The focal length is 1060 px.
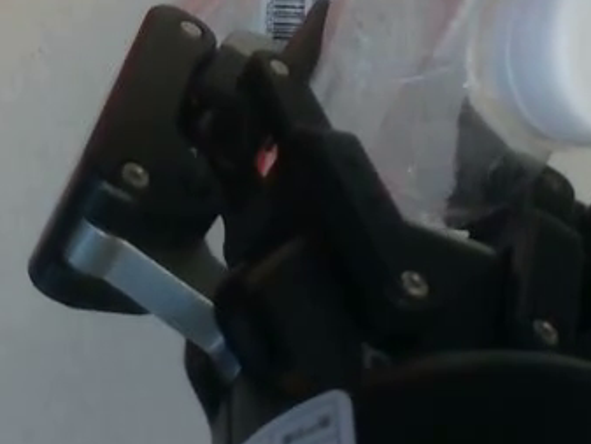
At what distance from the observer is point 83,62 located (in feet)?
1.617

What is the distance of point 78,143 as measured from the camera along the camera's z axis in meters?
0.516

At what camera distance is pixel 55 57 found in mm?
490

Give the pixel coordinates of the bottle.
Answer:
(430, 42)

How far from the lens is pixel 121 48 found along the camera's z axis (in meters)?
0.490

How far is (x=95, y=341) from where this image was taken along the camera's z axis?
1.915 feet

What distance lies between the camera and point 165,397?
609 mm

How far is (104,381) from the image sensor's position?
1.969 feet

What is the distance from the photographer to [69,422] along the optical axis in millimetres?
616
